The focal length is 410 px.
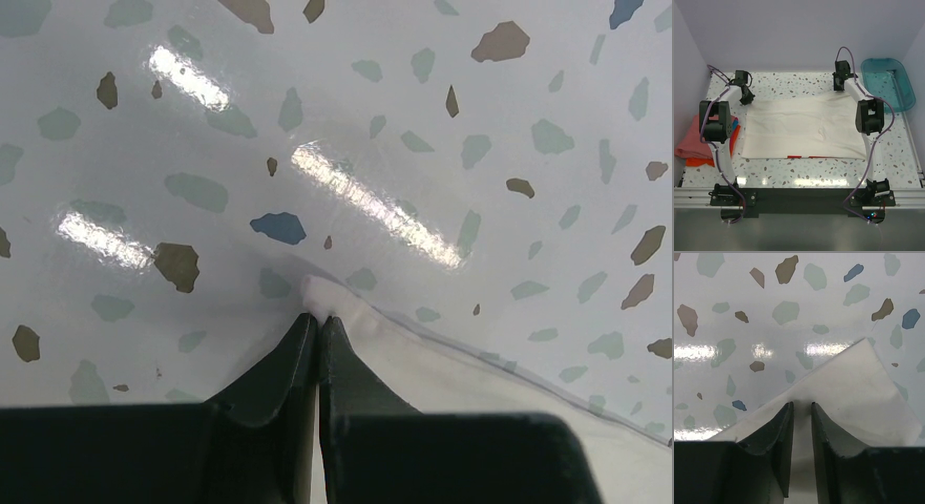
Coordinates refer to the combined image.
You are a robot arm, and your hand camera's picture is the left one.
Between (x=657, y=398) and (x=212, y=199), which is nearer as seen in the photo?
(x=212, y=199)

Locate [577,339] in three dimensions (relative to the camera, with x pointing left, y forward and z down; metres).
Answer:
(-0.111, 0.192, 0.040)

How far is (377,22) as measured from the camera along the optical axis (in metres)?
0.135

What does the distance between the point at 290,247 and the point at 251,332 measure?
37 millimetres

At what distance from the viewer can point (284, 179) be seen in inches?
5.66

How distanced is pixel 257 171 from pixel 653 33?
0.160 metres

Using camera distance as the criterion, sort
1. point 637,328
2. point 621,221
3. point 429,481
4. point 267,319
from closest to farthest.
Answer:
point 429,481 → point 267,319 → point 621,221 → point 637,328

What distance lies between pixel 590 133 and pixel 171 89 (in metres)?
0.158

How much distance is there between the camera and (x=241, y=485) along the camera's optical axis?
4.5 centimetres

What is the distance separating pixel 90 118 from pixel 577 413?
0.806 feet

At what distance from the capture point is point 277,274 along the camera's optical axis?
153 millimetres

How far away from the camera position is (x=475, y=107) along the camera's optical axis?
0.150 meters

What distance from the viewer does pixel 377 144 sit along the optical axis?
14.7 cm

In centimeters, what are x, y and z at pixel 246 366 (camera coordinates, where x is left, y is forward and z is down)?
(3.8, 16.1, 4.4)

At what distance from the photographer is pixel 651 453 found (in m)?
0.226

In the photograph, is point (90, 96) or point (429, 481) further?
point (90, 96)

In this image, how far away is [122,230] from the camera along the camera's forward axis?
0.137 m

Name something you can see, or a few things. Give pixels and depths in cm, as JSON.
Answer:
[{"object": "white cloth", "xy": [442, 367], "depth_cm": 17.9}]
